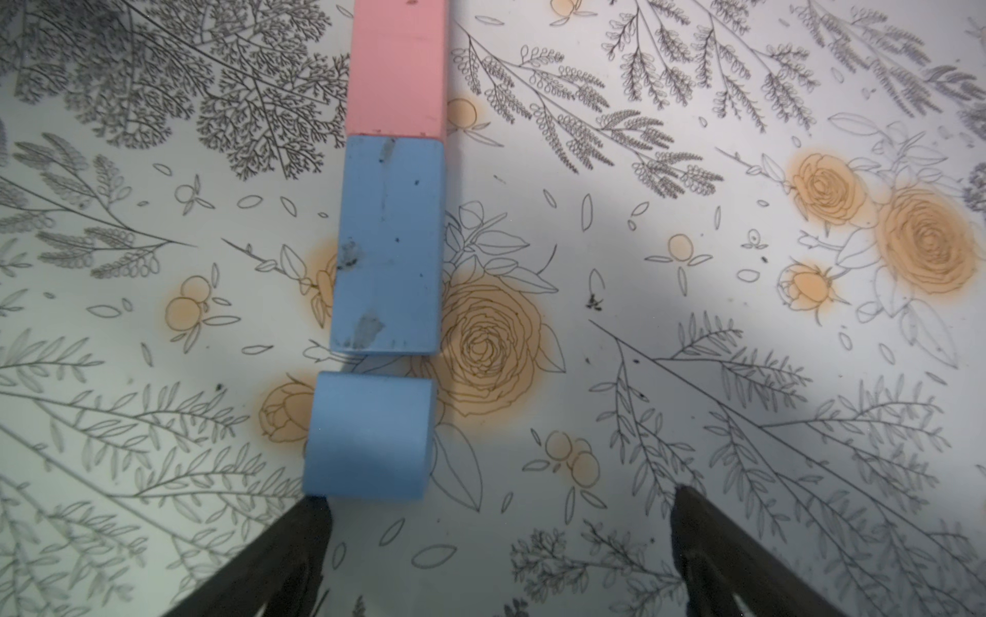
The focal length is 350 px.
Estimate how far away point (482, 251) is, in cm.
12.0
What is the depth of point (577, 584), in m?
0.10
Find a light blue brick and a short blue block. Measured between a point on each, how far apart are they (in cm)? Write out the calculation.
Light blue brick: pixel (386, 245), depth ≈ 10.2 cm
Short blue block: pixel (368, 438), depth ≈ 9.2 cm
Difference in the image plane ≈ 5.0 cm
Depth difference = 10.2 - 9.2 = 1.0 cm
Total distance = √(difference in the image plane² + depth difference²) = √(5.0² + 1.0²) = 5.1 cm
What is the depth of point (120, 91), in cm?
11.9
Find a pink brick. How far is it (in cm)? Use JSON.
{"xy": [396, 70], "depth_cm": 11.2}
